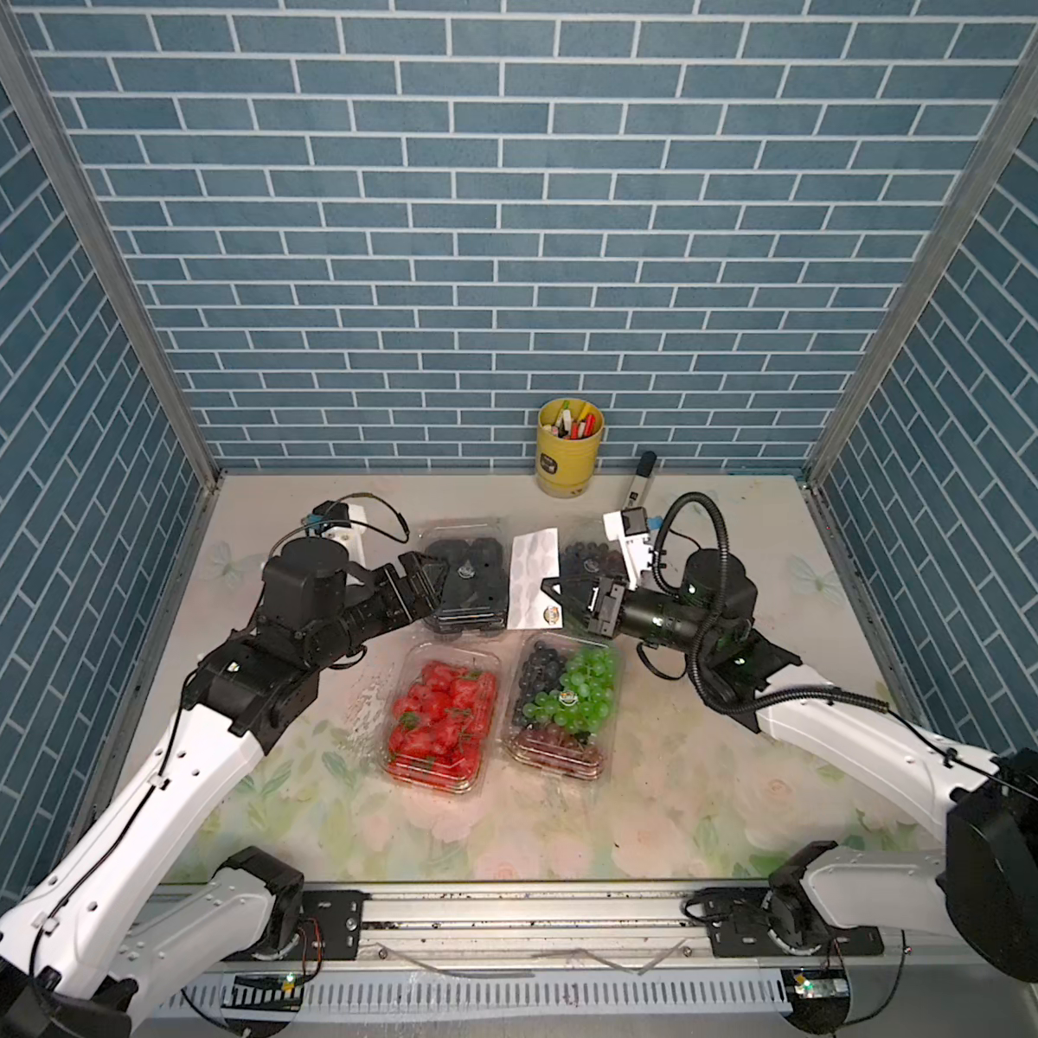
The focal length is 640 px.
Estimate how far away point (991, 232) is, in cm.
84.7
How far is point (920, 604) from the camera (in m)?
0.989
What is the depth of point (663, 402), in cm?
114.9
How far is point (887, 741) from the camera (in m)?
0.503
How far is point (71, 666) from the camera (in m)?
0.867
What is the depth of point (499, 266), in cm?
95.6
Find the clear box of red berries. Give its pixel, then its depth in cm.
(440, 708), 87.0 cm
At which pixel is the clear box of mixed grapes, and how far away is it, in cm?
(566, 695), 85.1 cm
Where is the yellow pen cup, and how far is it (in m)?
(571, 437), 1.094 m
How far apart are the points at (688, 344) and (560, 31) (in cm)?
49.2
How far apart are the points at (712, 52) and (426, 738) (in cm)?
91.7
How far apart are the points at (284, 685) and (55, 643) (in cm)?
51.9
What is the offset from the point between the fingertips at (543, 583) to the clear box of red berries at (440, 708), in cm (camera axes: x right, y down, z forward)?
-13.1, 18.1, 11.4
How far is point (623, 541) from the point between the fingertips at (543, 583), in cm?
10.9
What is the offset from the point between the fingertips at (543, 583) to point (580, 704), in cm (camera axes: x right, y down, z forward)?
5.8, 17.0, 9.5
